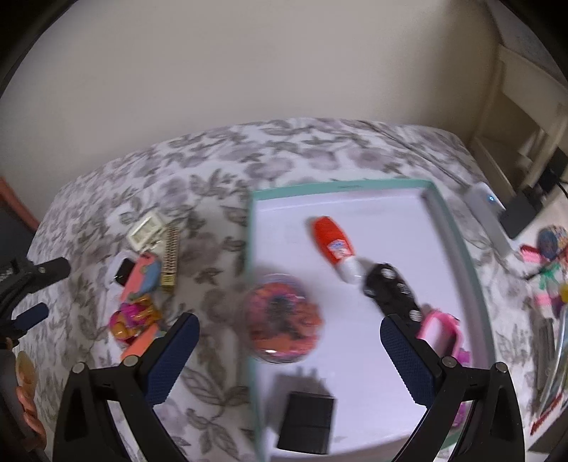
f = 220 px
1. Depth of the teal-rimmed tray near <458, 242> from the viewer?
Approx. 19.3cm.
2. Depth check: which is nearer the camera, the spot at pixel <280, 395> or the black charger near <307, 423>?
The black charger near <307, 423>.
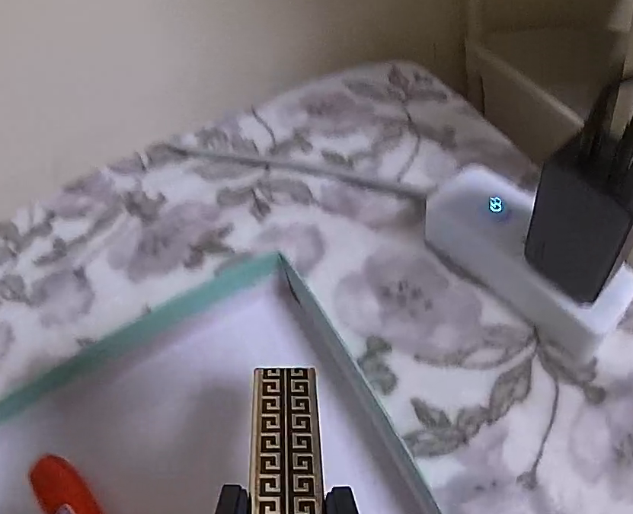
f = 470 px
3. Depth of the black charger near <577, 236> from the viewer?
Approx. 17.0cm.
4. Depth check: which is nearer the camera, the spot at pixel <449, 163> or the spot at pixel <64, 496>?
The spot at pixel <64, 496>.
